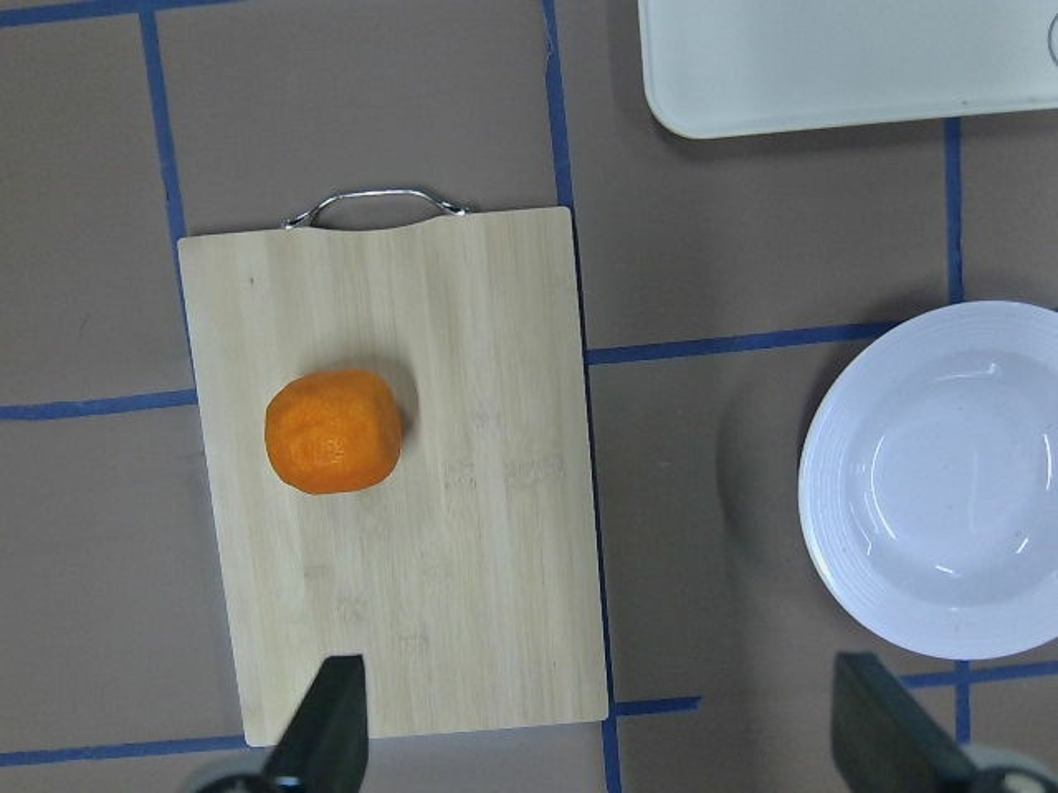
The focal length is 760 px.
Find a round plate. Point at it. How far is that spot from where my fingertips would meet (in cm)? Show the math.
Where the fingertips would meet: at (592, 673), depth ≈ 16.0 cm
Round plate: at (931, 471), depth ≈ 49.8 cm
Ahead = object depth - fingertip depth = 49.8 - 16.0 = 33.8 cm
Right of the fingertips ≈ 24.6 cm
Down from the fingertips ≈ -0.9 cm
Straight-line distance = √(ahead² + right² + down²) = √(33.8² + 24.6² + (-0.9)²) = 41.8 cm
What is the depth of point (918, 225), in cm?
48.1
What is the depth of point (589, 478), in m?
0.491
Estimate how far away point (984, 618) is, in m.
0.487
